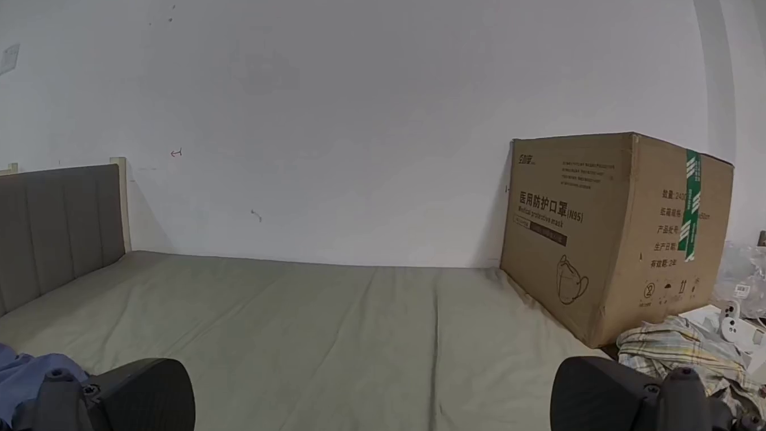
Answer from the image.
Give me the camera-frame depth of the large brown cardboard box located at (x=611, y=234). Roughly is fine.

58 centimetres.

